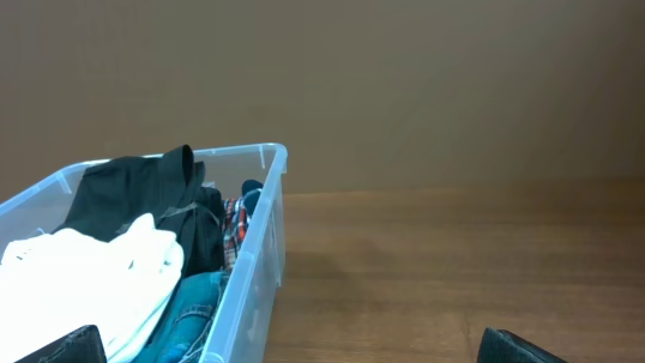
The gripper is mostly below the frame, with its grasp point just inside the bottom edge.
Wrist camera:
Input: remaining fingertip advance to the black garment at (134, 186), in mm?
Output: Something like 312mm.
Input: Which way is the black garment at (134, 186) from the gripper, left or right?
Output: Easy: left.
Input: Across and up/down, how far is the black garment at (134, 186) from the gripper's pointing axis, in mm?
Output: Shift 180mm to the left and 84mm down.
